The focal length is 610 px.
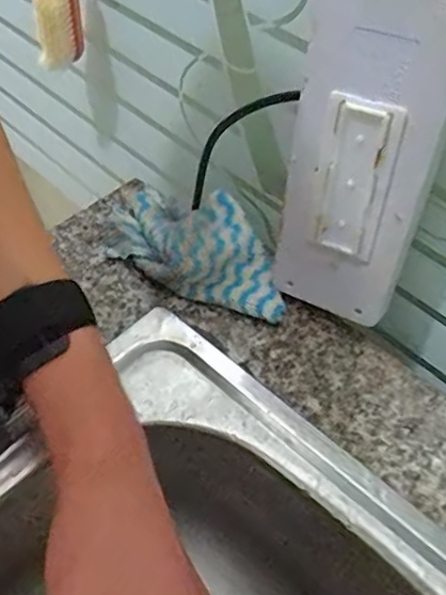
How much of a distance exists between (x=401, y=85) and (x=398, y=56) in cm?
1.4

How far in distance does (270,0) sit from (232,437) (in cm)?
26.3

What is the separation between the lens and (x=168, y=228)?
0.41m

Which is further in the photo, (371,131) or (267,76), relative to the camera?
(267,76)

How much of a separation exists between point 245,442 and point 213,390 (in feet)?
0.12

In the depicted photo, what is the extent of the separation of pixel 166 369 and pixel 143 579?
0.14 meters

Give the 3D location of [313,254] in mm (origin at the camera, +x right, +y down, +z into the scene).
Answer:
(57, -27, 383)

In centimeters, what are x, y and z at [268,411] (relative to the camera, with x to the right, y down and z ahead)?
(2.7, 6.7, 36.7)

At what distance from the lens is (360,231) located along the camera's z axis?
34.8 cm

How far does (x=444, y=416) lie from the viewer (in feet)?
1.27

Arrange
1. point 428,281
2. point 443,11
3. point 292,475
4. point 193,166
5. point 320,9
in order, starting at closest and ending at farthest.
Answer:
1. point 443,11
2. point 320,9
3. point 292,475
4. point 428,281
5. point 193,166

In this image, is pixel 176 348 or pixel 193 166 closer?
pixel 176 348

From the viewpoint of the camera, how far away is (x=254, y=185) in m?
0.46

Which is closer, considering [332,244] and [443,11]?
[443,11]

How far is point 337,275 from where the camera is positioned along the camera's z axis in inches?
15.11

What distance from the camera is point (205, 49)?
0.42 metres

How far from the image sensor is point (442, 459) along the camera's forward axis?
368 millimetres

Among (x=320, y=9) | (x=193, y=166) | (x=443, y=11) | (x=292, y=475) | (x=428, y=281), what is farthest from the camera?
(x=193, y=166)

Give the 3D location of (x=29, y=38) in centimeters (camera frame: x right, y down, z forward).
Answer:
(-18.5, -24.7, 55.6)

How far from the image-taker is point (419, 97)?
0.934 feet

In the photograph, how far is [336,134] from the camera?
31.6cm

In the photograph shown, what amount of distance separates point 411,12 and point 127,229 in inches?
9.55

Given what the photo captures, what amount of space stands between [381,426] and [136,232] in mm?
209
